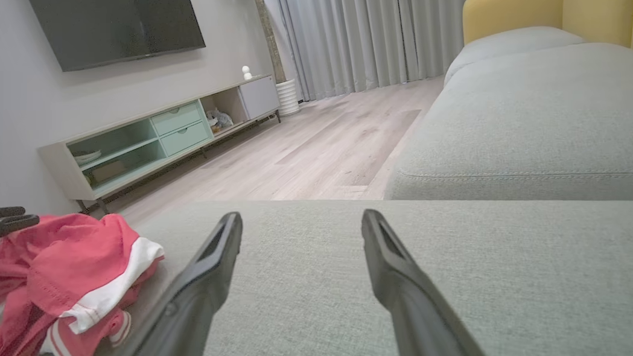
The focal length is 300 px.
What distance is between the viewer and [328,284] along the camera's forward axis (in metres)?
0.251

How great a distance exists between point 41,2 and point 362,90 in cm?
295.3

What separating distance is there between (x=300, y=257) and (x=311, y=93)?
12.711 feet

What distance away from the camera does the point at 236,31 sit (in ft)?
10.127

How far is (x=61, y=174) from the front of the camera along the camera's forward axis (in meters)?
1.654

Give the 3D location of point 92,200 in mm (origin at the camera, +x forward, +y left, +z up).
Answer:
(1784, 1426, -141)

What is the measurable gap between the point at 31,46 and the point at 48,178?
792 millimetres

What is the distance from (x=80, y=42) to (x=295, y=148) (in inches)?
59.80

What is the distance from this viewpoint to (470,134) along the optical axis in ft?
1.771

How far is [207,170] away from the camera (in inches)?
83.86

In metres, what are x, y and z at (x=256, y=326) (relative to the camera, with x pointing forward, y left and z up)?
(0.225, 0.048, -0.117)

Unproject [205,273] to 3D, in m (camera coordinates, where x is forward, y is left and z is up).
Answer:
(0.082, 0.032, -0.027)

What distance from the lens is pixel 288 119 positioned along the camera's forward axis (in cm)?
321.6

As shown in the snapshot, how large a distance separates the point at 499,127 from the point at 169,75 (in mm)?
2541

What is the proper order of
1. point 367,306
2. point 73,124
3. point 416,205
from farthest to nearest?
point 73,124 > point 416,205 > point 367,306

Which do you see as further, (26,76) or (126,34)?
(126,34)

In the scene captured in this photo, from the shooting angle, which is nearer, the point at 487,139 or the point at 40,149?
the point at 487,139

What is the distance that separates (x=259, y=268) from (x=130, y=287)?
13.7 cm

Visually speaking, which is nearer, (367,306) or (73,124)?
(367,306)

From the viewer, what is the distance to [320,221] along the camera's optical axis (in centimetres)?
36.0

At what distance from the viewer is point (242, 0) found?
3185 millimetres

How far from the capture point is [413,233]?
29.6 centimetres

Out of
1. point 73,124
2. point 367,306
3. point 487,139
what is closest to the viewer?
point 367,306
